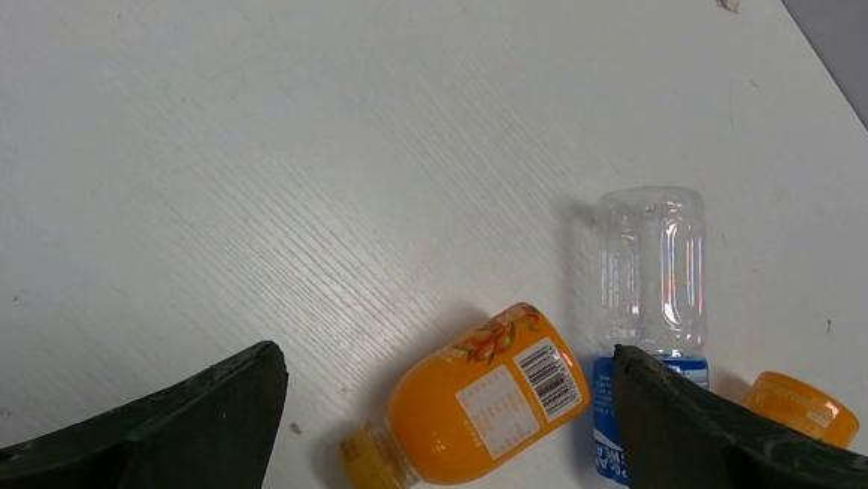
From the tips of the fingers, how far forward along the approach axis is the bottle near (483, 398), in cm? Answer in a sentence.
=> Ignoring sideways offset, the bottle near (483, 398) is ahead of the fingertips along the tool axis by 4.6 cm.
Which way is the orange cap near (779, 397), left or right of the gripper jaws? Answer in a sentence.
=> From the hand's current position, the orange cap near (779, 397) is to the right.
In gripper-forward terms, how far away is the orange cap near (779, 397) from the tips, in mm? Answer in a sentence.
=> Projected onto the approach axis, the distance from the fingertips to the orange cap near (779, 397) comes to 95 mm.
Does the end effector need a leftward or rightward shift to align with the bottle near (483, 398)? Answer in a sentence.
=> From the hand's current position, the bottle near (483, 398) is to the right.
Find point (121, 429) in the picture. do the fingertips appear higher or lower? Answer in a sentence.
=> The fingertips are higher in the picture.
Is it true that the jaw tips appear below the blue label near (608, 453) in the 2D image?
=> No.
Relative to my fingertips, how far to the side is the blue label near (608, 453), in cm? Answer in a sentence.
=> The left/right gap between the gripper fingers and the blue label near (608, 453) measures 8.4 cm to the right.
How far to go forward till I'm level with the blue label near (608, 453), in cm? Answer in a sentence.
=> Ignoring sideways offset, the blue label near (608, 453) is ahead of the fingertips along the tool axis by 5.5 cm.
